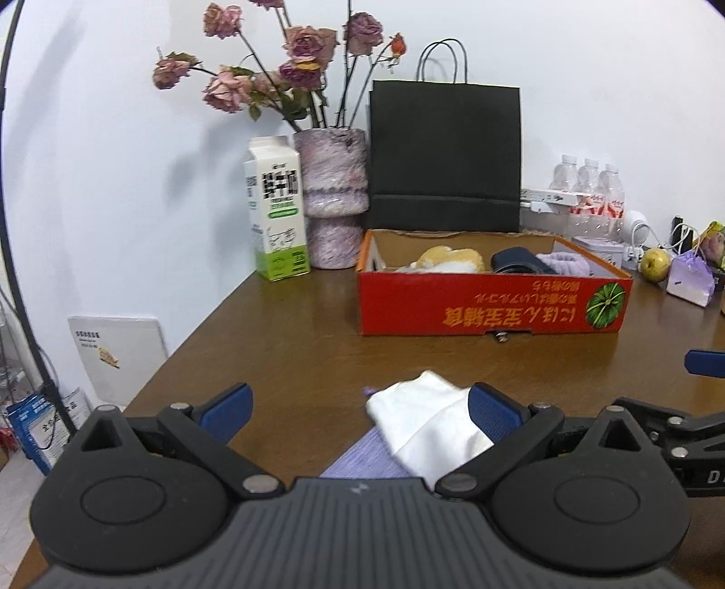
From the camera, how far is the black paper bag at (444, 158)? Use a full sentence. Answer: The camera sees the black paper bag at (444, 158) at a depth of 504 millimetres.
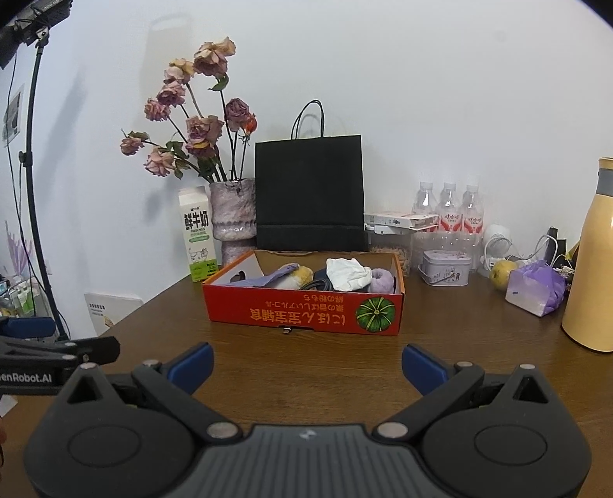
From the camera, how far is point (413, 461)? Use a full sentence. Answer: The camera sees point (413, 461) at a depth of 41 millimetres.
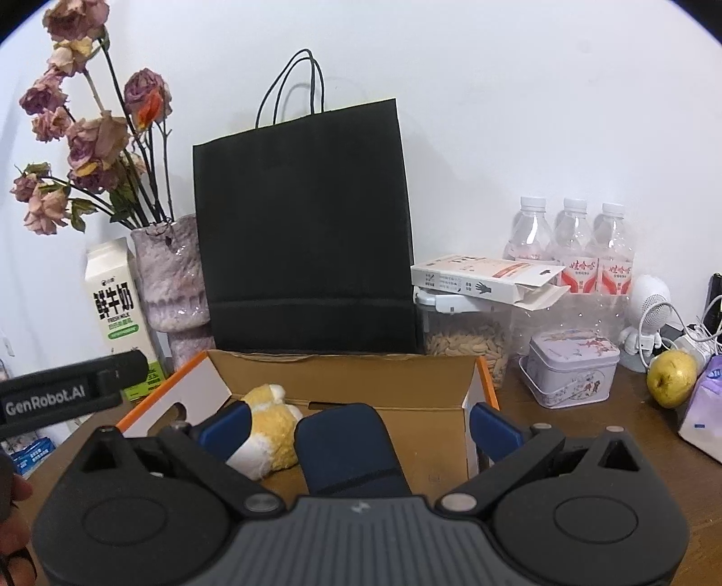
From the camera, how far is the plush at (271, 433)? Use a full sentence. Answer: The camera sees the plush at (271, 433) at a depth of 270 millimetres.
